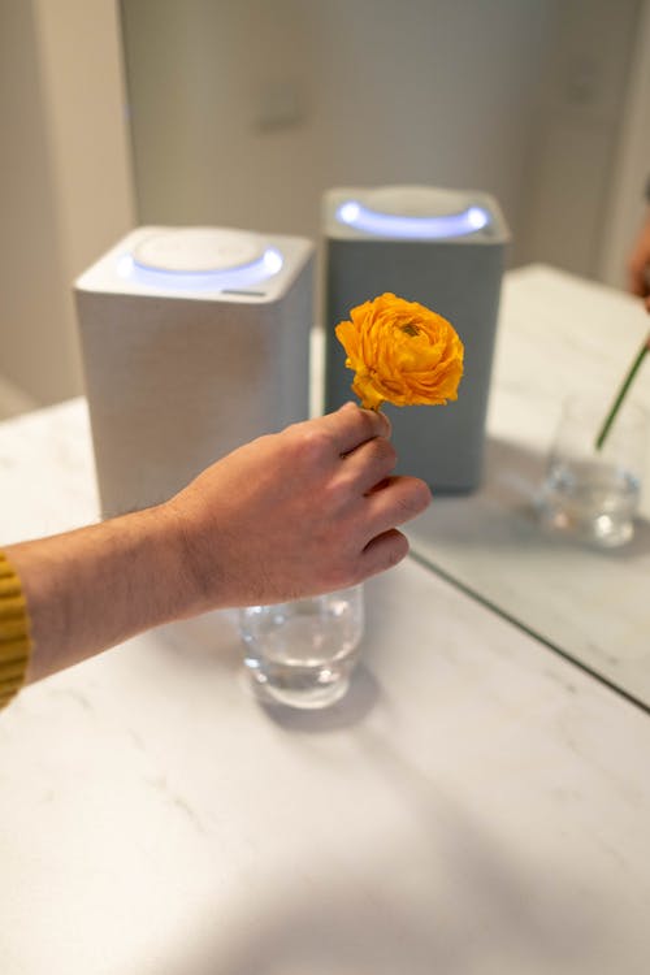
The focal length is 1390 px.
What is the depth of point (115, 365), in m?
0.90
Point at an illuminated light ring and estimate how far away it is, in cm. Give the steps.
Location: (203, 276)
Edges: (120, 276), (281, 268)
Size in the image = √((281 − 120)² + (276 − 268)²) = 161 px
True size ≈ 10.5 cm
Depth = focal length × true size ÷ size in the image = 1390 × 10.5 ÷ 161 = 90.7 cm
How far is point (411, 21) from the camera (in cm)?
111.7
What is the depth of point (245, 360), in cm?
88.8
